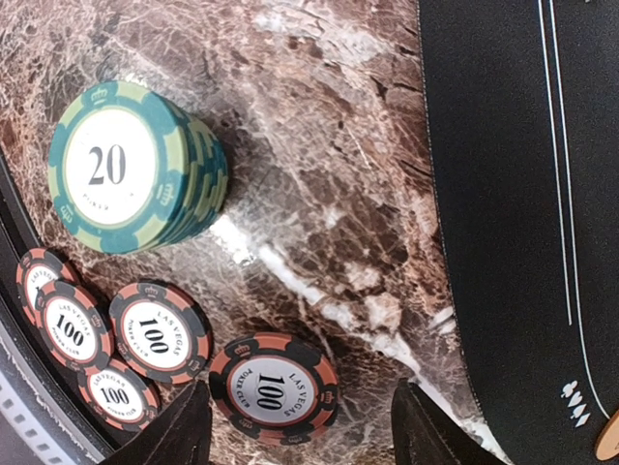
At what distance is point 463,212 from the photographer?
0.293 ft

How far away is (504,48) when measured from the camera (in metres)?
0.078

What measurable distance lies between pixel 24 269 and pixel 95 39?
9.2 centimetres

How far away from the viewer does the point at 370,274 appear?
0.316 feet

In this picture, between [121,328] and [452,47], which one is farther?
[121,328]

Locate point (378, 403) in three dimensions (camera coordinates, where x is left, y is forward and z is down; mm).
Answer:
(-28, 105, 61)

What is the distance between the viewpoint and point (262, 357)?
3.56 inches

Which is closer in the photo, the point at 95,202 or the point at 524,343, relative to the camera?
the point at 95,202

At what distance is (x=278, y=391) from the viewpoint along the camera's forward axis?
0.300 ft

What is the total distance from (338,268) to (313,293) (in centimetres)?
1.0

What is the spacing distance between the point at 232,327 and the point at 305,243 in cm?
3.7

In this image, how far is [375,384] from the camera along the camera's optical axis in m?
0.104

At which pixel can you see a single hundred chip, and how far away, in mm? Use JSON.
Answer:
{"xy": [274, 387], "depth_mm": 91}

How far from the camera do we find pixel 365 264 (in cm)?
9.6

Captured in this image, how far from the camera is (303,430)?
0.092 m

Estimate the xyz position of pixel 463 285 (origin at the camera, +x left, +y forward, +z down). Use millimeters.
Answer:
(-50, 93, 16)

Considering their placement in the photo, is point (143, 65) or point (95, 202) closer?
point (95, 202)
